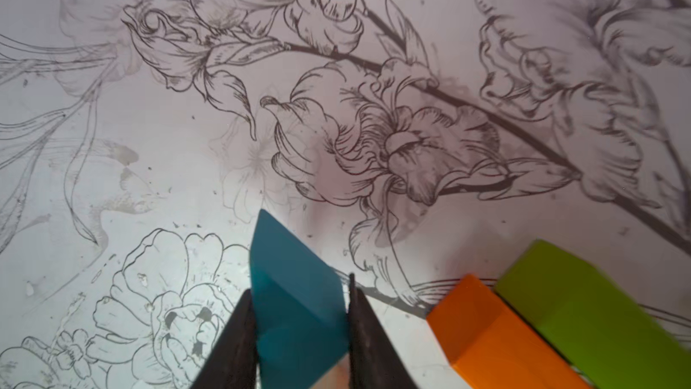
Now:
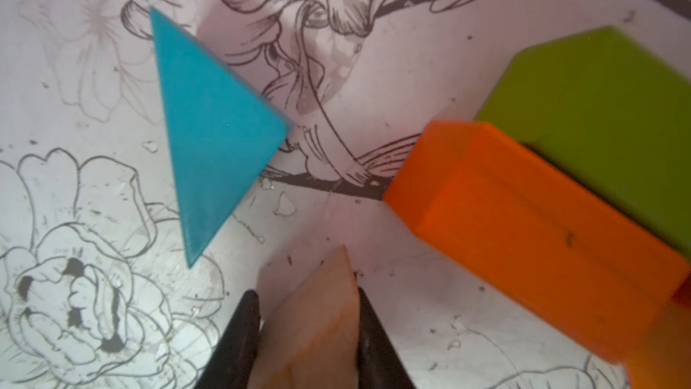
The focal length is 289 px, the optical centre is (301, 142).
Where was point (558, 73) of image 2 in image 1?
[559, 279]
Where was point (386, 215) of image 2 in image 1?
[426, 330]
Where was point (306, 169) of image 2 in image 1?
[374, 285]
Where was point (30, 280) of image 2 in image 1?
[175, 315]
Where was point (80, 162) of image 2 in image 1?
[225, 245]
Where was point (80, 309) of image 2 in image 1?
[202, 344]
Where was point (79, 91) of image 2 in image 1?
[235, 200]
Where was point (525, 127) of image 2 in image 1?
[532, 309]
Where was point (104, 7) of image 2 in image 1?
[262, 152]
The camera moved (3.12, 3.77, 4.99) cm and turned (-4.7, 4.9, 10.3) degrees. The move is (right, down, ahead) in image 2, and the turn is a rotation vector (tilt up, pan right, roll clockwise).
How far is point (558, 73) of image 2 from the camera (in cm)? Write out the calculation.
In image 1: (559, 279)
Lens distortion: small, but non-square pixels can throw off triangulation
Estimated depth ≈ 7.1 cm
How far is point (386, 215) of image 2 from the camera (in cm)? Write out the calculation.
In image 1: (426, 330)
Lens distortion: small, but non-square pixels can throw off triangulation
Estimated depth ≈ 9.8 cm
